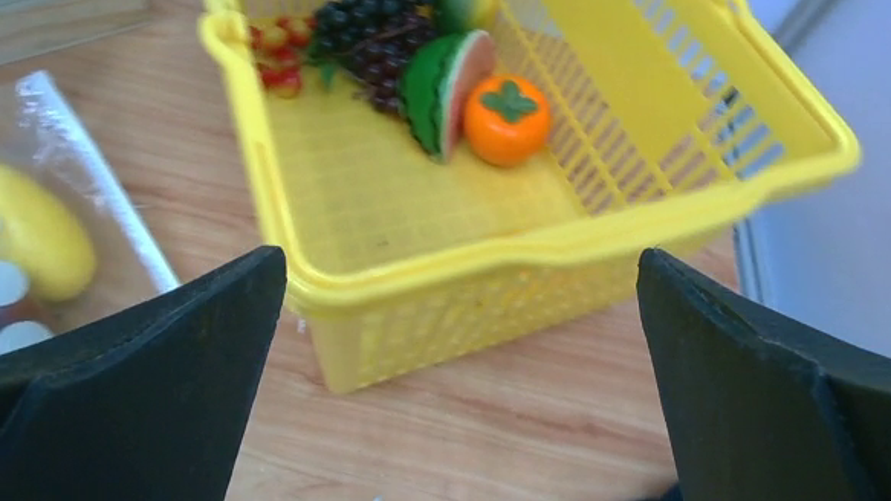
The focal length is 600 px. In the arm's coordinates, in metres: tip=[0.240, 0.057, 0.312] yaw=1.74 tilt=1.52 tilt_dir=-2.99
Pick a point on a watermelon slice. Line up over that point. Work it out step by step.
Watermelon slice: at (447, 90)
Where the gripper would land: (360, 492)
Error right in the image ≈ 0.032 m
Error up in the image ≈ 0.312 m
Image right, in the arm's axes = (cos(yaw), sin(yaw)) = (cos(1.74), sin(1.74)) = (-0.168, 0.986)
Image up, in the arm's axes = (-sin(yaw), cos(yaw)) = (-0.986, -0.168)
Move = error right * image right + error up * image up = 0.032 * (-0.168, 0.986) + 0.312 * (-0.986, -0.168) = (-0.313, -0.021) m
Goal = tip + move = (0.240, 0.057) + (-0.313, -0.021) = (-0.073, 0.036) m
Length of the move = sqrt((-0.313)^2 + (-0.021)^2) = 0.314 m
Lined up before the move (within 0.02 m)? 0.314 >= 0.02, so no
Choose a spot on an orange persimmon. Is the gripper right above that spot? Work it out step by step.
Orange persimmon: at (508, 121)
Where the gripper would land: (360, 492)
Error right in the image ≈ 0.088 m
Error up in the image ≈ 0.290 m
Image right, in the arm's axes = (cos(yaw), sin(yaw)) = (cos(1.74), sin(1.74)) = (-0.168, 0.986)
Image up, in the arm's axes = (-sin(yaw), cos(yaw)) = (-0.986, -0.168)
Move = error right * image right + error up * image up = 0.088 * (-0.168, 0.986) + 0.290 * (-0.986, -0.168) = (-0.301, 0.038) m
Goal = tip + move = (0.240, 0.057) + (-0.301, 0.038) = (-0.061, 0.095) m
Length of the move = sqrt((-0.301)^2 + 0.038^2) = 0.303 m
Lined up (within 0.02 m)? 0.303 >= 0.02, so no
